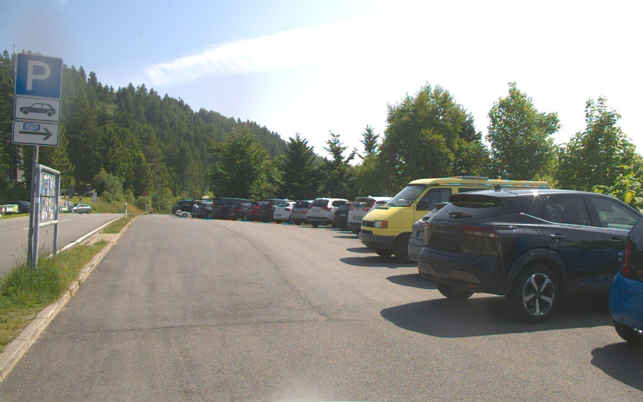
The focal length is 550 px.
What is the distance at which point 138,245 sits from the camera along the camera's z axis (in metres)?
16.9

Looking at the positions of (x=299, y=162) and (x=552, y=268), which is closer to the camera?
(x=552, y=268)

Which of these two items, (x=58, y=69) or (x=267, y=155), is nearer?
(x=58, y=69)

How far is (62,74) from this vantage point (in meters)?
7.93

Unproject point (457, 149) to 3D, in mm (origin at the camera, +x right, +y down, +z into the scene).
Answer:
(8655, -3104, 35078)

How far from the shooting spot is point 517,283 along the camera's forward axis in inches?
258

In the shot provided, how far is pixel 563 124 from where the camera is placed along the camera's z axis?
32.3m

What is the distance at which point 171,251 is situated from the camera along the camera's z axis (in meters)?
15.3

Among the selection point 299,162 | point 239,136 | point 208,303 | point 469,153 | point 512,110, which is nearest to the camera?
point 208,303

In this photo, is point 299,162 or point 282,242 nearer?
point 282,242

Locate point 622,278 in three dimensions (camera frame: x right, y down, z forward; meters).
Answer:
(3.10, 0.76, 5.66)

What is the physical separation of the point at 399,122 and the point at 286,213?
9.82 meters

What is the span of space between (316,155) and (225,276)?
43735mm

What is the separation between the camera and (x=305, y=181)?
171 ft

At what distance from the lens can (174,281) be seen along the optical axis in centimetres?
989

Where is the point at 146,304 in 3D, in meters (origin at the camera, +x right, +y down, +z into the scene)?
(-2.48, 1.40, 7.85)

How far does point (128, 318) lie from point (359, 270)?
536 centimetres

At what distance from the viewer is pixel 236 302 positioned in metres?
7.90

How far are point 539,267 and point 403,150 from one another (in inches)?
1127

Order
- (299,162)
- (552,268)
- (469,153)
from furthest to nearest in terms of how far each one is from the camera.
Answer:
(299,162), (469,153), (552,268)

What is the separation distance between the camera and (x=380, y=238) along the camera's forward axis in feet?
42.2

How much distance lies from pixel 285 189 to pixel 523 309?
4645 cm

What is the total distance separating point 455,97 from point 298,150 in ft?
69.4
